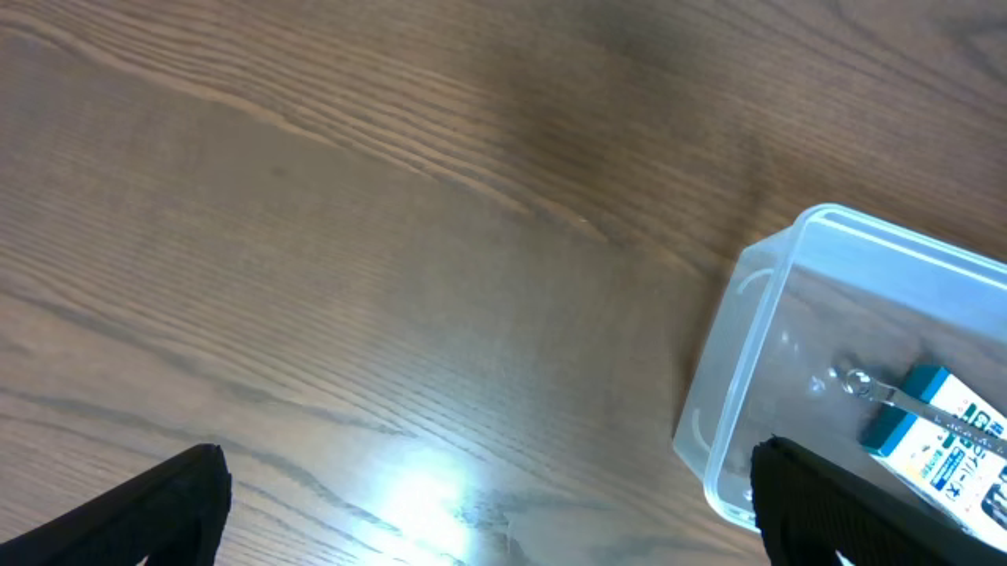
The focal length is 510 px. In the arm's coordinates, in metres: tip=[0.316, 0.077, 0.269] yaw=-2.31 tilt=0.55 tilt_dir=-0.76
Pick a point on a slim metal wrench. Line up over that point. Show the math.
Slim metal wrench: at (861, 385)
Going straight down, the gripper lands at: (500, 367)
Offset right in the image ≈ 0.266 m
Offset up in the image ≈ -0.012 m
Image right, in the arm's axes = (cos(yaw), sin(yaw)) = (cos(-2.31), sin(-2.31)) = (-0.674, -0.739)
Image up, in the arm's axes = (-sin(yaw), cos(yaw)) = (0.739, -0.674)
Move = offset right · image right + offset up · image up = 0.266 · (-0.674, -0.739) + (-0.012) · (0.739, -0.674) = (-0.188, -0.188) m
Goal = tip + move = (0.316, 0.077) + (-0.188, -0.188) = (0.128, -0.111) m
Length of the move = √((-0.188)² + (-0.188)²) = 0.266 m
Lined up before the move (within 0.02 m)? 0.266 ≥ 0.02, so no
